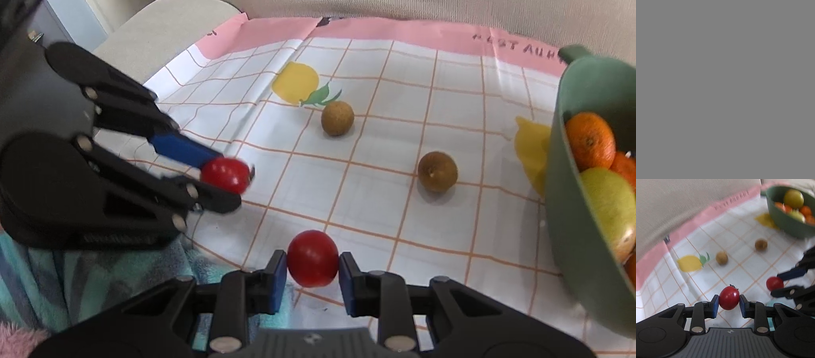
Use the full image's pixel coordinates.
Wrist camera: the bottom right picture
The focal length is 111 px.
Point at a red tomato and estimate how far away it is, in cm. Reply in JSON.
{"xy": [729, 300], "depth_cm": 13.3}
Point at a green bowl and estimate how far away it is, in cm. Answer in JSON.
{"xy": [793, 227], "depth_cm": 20.1}
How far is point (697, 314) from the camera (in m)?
0.079
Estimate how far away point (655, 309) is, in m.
0.218
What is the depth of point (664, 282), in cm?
24.5
